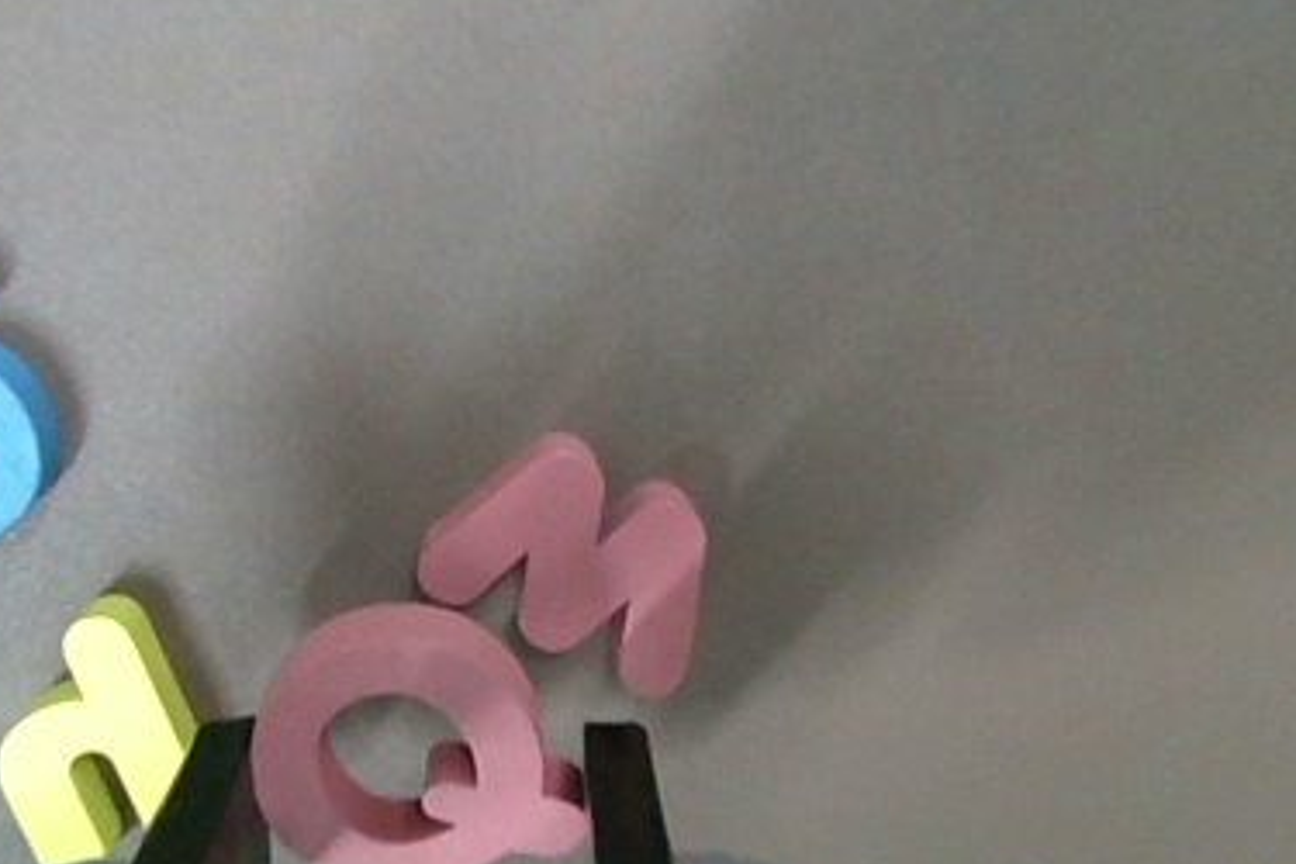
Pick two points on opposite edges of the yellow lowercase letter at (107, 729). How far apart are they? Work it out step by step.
Real size ≈ 3.1 cm
Endpoints: (34, 854), (159, 643)
Size in the image = sqrt((159 - 34)^2 + (854 - 643)^2) = 245 px
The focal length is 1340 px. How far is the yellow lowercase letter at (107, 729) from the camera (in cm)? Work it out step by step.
Distance = focal length * real size / size in the image = 1340 * 3.1 / 245 = 17.0 cm
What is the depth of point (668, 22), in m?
0.156
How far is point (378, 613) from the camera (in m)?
0.146
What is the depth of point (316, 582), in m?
0.168
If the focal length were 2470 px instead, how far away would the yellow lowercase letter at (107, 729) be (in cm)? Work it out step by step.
Distance = focal length * real size / size in the image = 2470 * 3.1 / 245 = 31.3 cm
